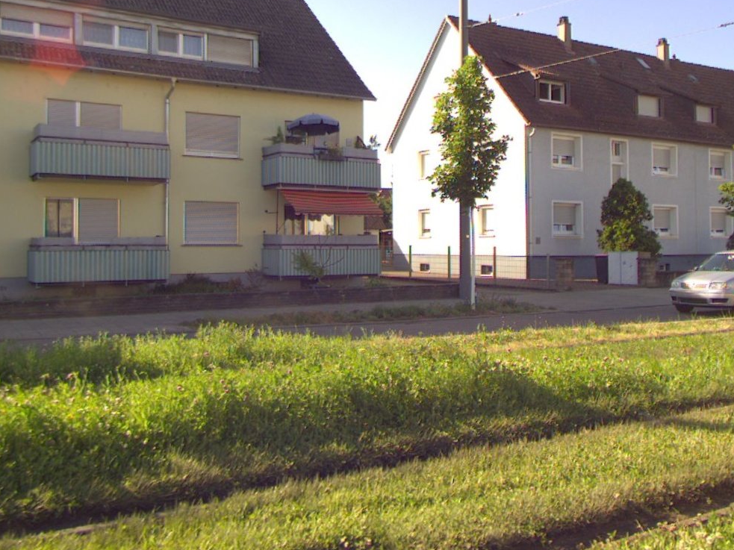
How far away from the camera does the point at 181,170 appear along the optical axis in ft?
74.6

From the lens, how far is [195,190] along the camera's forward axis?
23035mm

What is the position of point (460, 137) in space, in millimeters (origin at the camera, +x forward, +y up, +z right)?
(17262, 3117, 2191)

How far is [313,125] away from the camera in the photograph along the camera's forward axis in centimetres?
2454

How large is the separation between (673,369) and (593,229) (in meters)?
23.5

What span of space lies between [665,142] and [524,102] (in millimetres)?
9312

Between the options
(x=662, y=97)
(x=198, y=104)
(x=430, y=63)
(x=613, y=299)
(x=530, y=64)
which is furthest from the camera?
(x=662, y=97)

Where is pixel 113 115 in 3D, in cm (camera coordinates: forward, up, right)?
(2160, 461, -764)

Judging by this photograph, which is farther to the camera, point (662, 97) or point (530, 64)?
point (662, 97)

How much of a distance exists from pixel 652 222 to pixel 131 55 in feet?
83.0

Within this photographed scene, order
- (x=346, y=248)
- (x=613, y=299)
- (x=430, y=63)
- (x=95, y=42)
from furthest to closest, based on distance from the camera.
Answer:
(x=430, y=63), (x=346, y=248), (x=95, y=42), (x=613, y=299)

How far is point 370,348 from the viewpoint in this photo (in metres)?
9.39

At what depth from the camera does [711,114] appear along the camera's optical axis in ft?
128

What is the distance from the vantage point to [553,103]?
3209 centimetres

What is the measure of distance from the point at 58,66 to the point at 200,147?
190 inches

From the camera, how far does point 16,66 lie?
20.0 meters

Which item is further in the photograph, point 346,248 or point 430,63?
point 430,63

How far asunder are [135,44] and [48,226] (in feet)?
19.9

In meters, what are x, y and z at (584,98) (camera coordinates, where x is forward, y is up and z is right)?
(33.58, 7.79, 9.93)

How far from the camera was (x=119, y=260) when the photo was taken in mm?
20481

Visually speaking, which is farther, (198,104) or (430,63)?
(430,63)

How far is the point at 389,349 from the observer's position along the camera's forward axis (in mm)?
9599

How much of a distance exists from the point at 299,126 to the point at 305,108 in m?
0.86
